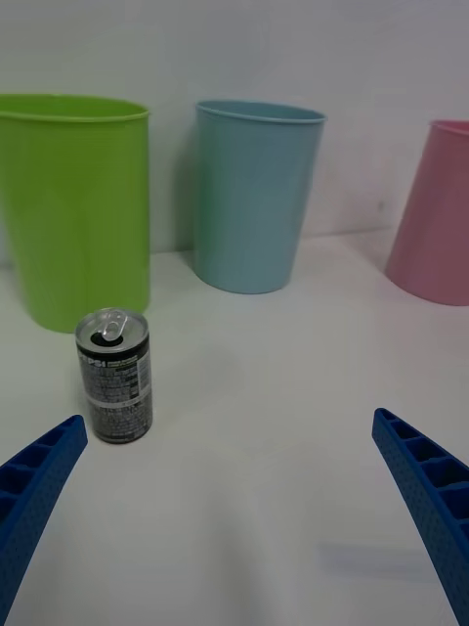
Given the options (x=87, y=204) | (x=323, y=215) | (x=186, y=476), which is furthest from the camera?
(x=323, y=215)

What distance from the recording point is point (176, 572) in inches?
9.38

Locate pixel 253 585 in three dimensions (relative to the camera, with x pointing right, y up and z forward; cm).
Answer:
(1.3, -16.7, 23.6)

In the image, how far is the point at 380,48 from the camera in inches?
22.06

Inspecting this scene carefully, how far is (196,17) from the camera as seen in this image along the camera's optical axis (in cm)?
45.9

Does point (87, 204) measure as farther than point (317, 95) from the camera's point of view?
No

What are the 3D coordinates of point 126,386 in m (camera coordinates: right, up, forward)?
(-0.078, -0.053, 0.281)

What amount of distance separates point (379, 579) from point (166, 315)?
13.38 inches

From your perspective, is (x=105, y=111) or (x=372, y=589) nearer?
(x=372, y=589)

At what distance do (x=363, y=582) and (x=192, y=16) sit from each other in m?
0.586

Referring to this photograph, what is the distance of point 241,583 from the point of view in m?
0.236

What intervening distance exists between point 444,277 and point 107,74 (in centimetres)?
51.3

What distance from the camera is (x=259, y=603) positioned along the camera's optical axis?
0.228 m

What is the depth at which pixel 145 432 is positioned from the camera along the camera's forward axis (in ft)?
1.063

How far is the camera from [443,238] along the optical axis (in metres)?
0.515

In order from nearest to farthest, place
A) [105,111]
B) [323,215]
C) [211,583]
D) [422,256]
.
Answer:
[211,583], [105,111], [422,256], [323,215]

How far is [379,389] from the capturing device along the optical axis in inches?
15.34

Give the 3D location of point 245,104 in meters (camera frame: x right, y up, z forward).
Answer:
(0.017, 0.289, 0.523)

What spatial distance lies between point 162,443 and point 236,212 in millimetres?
287

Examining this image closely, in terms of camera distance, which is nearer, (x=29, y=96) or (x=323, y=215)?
(x=29, y=96)

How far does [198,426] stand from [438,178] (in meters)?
0.436

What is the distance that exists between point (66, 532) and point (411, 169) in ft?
2.485

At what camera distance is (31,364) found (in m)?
0.388
